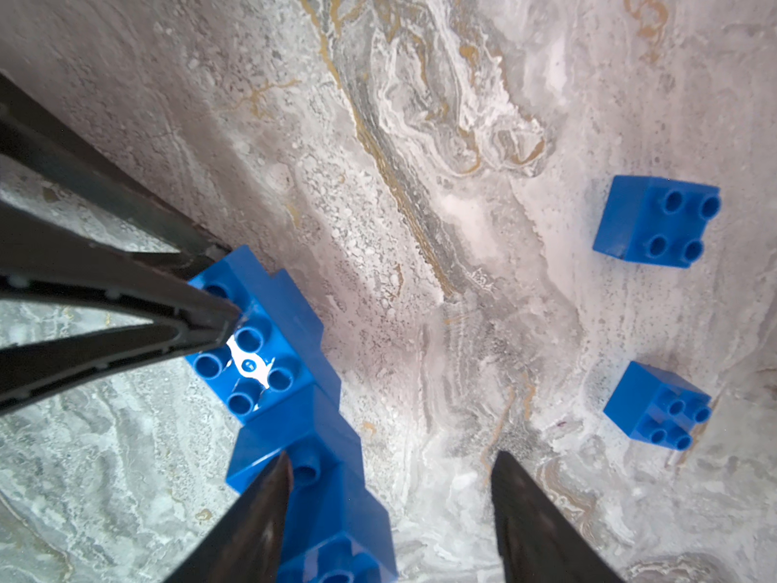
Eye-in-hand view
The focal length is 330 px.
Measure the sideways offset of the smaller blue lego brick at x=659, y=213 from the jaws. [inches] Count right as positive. 4
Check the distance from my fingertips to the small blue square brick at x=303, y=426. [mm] 28
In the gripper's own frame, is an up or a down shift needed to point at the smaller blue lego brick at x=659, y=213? up
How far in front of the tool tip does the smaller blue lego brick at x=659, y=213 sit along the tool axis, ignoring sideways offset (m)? 0.06
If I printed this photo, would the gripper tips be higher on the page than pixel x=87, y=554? yes
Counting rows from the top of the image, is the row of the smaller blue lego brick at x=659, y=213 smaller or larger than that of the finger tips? smaller
